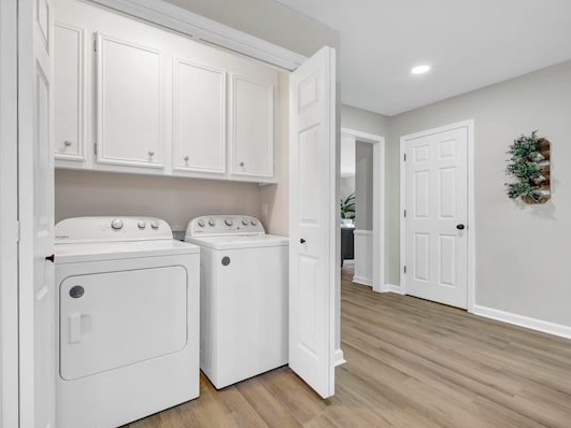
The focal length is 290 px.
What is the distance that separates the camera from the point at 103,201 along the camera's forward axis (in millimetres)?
1948

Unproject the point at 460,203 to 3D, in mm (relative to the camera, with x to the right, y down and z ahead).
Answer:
(2041, -119, 3533)

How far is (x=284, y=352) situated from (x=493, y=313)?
254 cm

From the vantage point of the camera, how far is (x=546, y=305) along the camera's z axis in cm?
291

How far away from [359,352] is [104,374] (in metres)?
1.82

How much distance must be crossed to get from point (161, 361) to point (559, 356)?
2.99 m

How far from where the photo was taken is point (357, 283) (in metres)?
4.70

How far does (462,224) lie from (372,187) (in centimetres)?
128

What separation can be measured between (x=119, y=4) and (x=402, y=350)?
296 cm

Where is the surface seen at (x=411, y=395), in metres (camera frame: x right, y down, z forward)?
(0.76, 1.11, 1.80)

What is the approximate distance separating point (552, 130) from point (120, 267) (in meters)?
3.81

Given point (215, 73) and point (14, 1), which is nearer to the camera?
point (14, 1)

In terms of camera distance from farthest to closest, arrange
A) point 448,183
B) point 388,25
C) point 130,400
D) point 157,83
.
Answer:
point 448,183 → point 388,25 → point 157,83 → point 130,400

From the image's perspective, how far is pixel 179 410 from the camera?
1554mm

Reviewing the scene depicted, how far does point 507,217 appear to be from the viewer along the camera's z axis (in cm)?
319

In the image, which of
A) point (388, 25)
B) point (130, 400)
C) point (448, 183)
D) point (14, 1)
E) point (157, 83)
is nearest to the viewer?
point (14, 1)

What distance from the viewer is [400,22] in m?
2.21

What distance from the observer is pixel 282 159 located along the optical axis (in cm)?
236

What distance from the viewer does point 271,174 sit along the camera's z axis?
2365mm

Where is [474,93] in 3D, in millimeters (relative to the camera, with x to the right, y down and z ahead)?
(2123, -1370, 3432)

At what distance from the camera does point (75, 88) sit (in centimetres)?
158

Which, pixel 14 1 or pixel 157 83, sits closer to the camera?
pixel 14 1

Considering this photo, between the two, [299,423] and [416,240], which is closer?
[299,423]
